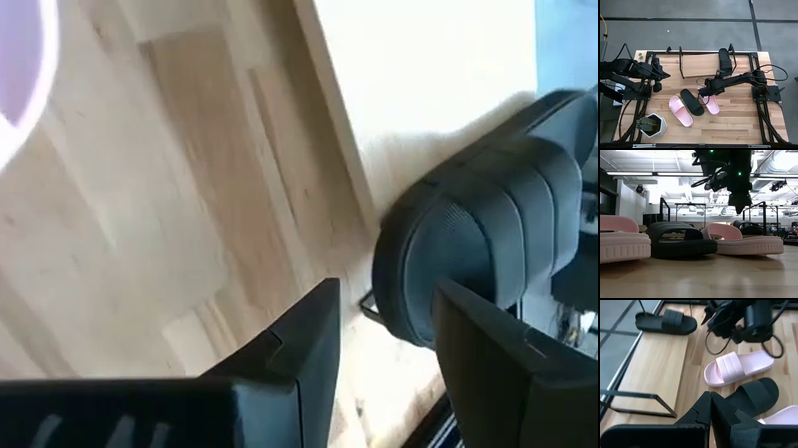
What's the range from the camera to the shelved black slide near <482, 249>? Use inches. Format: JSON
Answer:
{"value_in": 8.4}
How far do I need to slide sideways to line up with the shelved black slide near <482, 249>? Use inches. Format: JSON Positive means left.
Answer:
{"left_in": -2.3}
